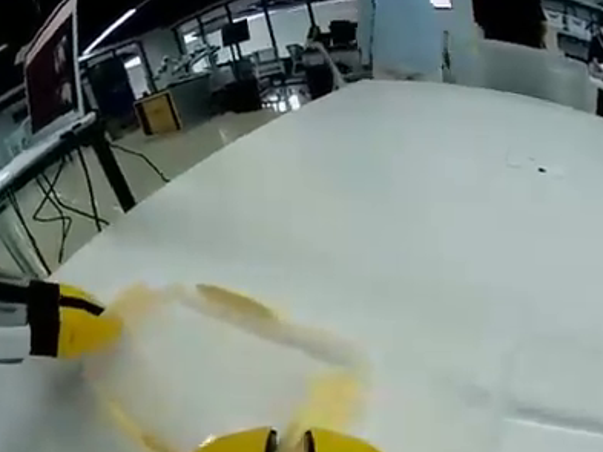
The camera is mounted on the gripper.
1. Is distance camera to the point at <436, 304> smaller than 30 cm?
yes
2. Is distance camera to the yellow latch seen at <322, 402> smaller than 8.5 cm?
no
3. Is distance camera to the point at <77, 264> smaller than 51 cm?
yes
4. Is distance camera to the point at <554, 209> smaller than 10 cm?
no
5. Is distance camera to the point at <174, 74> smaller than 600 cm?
yes
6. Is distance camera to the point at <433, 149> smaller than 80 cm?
yes
